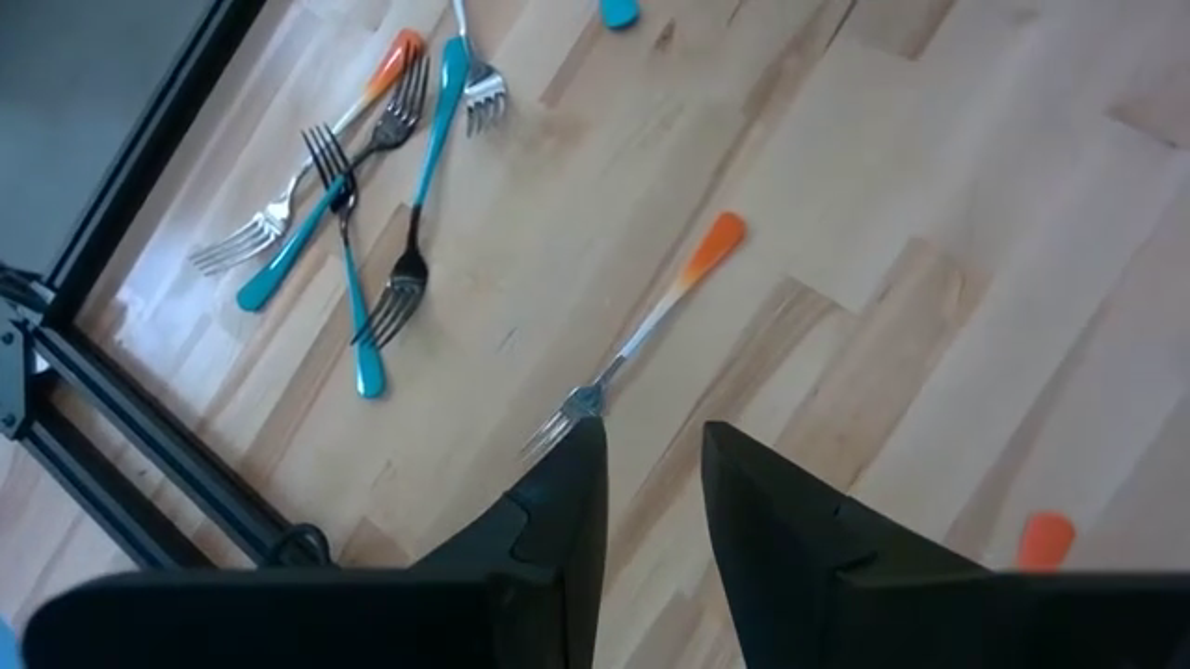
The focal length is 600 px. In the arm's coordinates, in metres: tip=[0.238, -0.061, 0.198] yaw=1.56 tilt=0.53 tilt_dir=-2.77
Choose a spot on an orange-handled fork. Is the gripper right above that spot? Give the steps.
Orange-handled fork: at (729, 229)
Spot straight below the gripper: (706, 431)
Error right in the picture ≈ 0.015 m
Error up in the picture ≈ 0.107 m
Picture right, in the arm's axes = (cos(yaw), sin(yaw)) = (cos(1.56), sin(1.56)) = (0.011, 1.000)
Picture up, in the arm's axes = (-sin(yaw), cos(yaw)) = (-1.000, 0.011)
Move = error right × picture right + error up × picture up = 0.015 × (0.011, 1.000) + 0.107 × (-1.000, 0.011) = (-0.107, 0.016) m
New position = tip + move = (0.238, -0.061) + (-0.107, 0.016) = (0.131, -0.045) m
Distance to move = √((-0.107)² + 0.016²) = 0.108 m
Lined up (within 0.02 m)? 0.108 ≥ 0.02, so no
